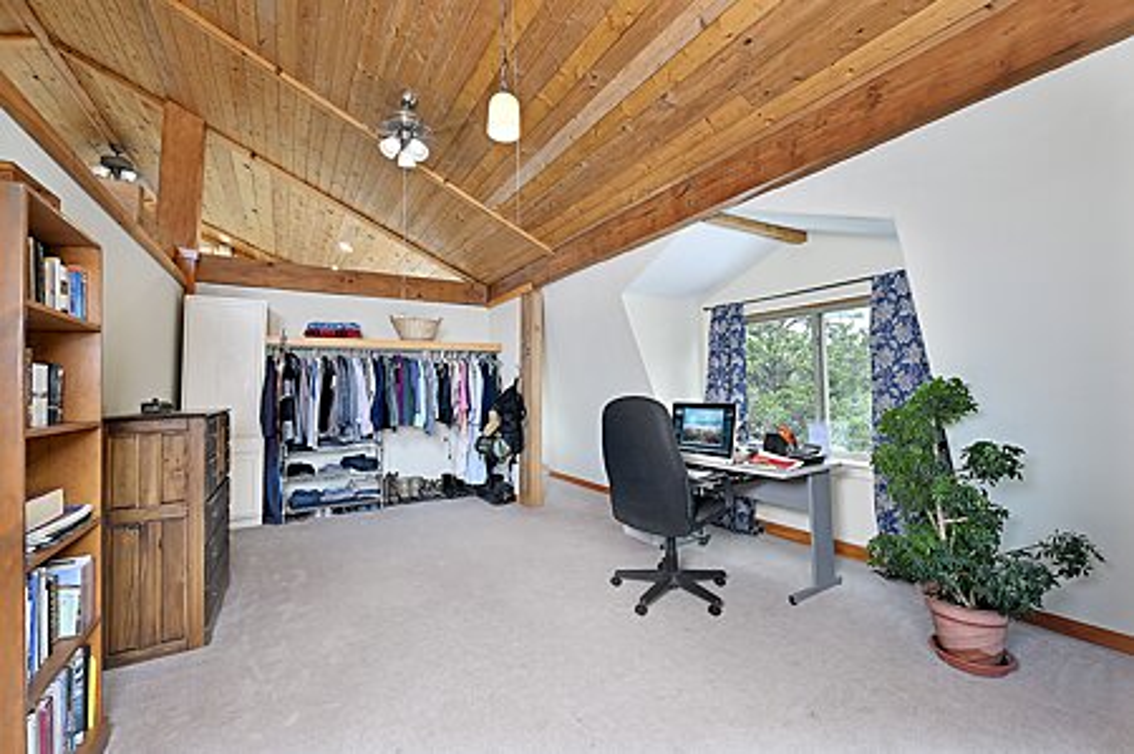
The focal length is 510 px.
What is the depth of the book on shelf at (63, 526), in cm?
146.4
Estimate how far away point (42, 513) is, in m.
1.429
